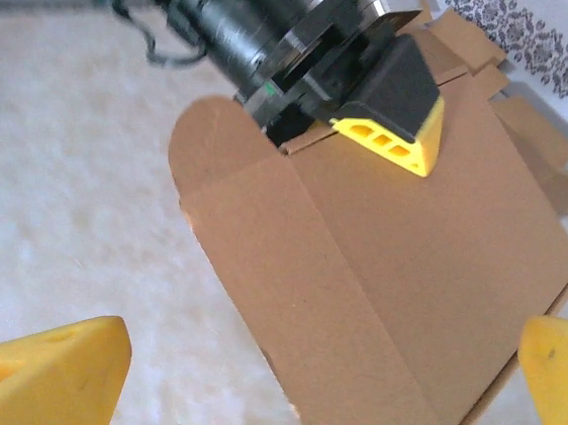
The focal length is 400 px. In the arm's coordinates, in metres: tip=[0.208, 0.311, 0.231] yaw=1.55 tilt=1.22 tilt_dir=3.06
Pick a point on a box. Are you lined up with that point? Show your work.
Box: pixel (404, 274)
Going straight down, the gripper lands at: (291, 414)
Offset right in the image: about 0.048 m
Offset up in the image: about 0.058 m
Image right, in the arm's axes = (cos(yaw), sin(yaw)) = (cos(1.55), sin(1.55)) = (0.021, 1.000)
Image up, in the arm's axes = (-sin(yaw), cos(yaw)) = (-1.000, 0.021)
Move = offset right * image right + offset up * image up = 0.048 * (0.021, 1.000) + 0.058 * (-1.000, 0.021) = (-0.057, 0.049) m
New position = tip + move = (0.208, 0.311) + (-0.057, 0.049) = (0.151, 0.360) m
Length of the move = sqrt((-0.057)^2 + 0.049^2) = 0.075 m
Lined up (within 0.02 m)? 0.075 >= 0.02, so no
